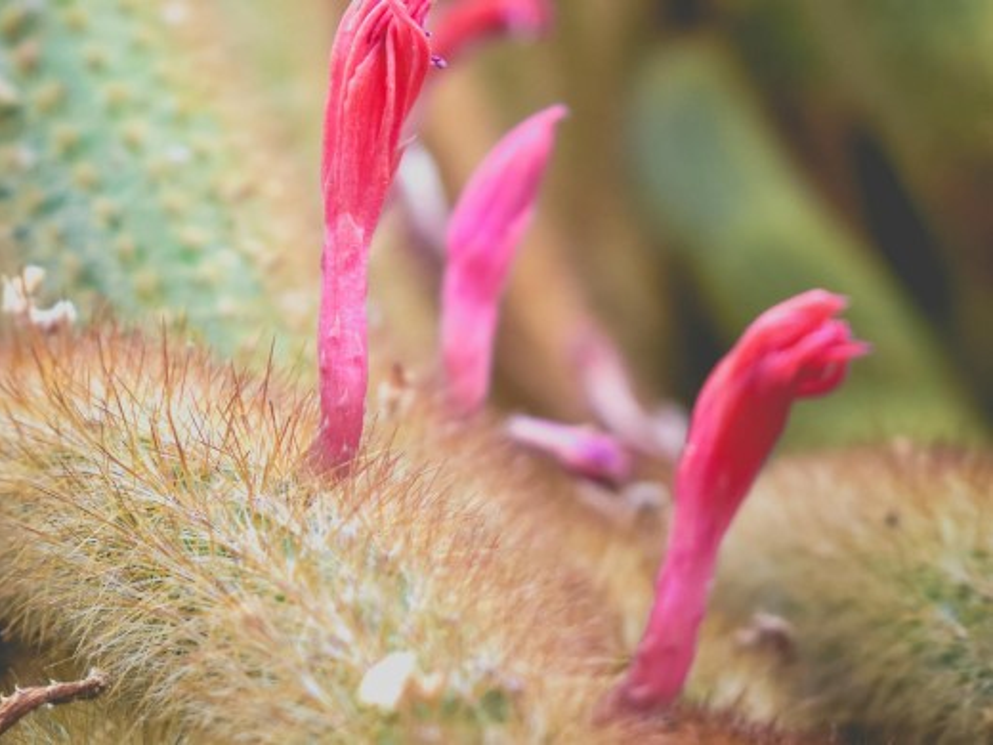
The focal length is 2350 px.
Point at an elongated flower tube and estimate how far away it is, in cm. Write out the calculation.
Pixel: (728, 470)
Edge pixels: (625, 707), (812, 291)
Size in pixels = sqrt((812 - 625)**2 + (707 - 291)**2) = 456 px
Physical size ~ 4.6 cm
Distance = focal length * physical size / size in pixels = 2350 * 4.6 / 456 = 23.7 cm
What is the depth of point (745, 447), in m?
0.24
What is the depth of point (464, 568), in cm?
21.3
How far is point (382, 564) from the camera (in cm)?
21.2
